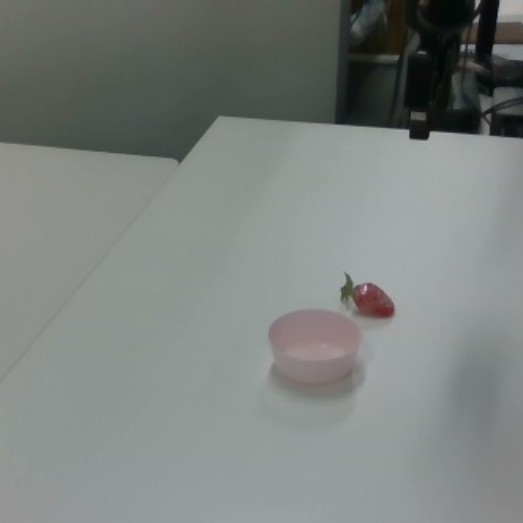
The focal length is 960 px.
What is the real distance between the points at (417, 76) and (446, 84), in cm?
12.5
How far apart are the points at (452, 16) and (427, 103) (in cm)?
9.0
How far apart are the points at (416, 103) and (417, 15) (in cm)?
9.1
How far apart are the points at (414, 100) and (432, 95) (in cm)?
2.6
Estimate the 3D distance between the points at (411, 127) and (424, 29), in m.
0.104
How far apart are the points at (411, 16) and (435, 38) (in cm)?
3.5
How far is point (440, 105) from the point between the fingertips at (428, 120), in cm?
4.3
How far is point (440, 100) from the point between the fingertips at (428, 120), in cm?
4.4
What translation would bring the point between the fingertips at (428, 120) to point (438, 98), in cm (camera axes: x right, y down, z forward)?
1.8, -3.3, 2.4
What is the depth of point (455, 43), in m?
1.063
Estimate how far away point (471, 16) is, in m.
1.024
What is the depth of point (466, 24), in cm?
102.3
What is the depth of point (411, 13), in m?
1.027
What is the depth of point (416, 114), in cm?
106.3
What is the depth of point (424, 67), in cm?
101.5
